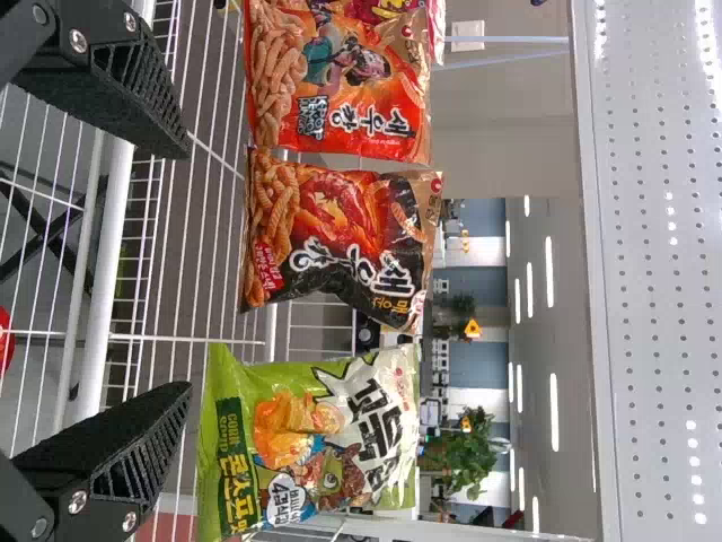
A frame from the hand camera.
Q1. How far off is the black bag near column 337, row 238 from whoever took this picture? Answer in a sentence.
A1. The z-distance from the camera to the black bag near column 337, row 238 is 41.7 cm.

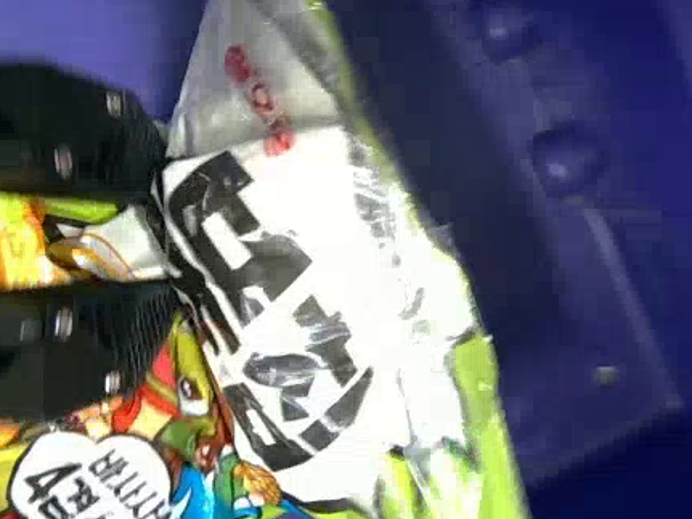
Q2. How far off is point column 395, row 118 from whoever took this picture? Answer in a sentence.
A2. The z-distance from the camera to point column 395, row 118 is 20.3 cm.

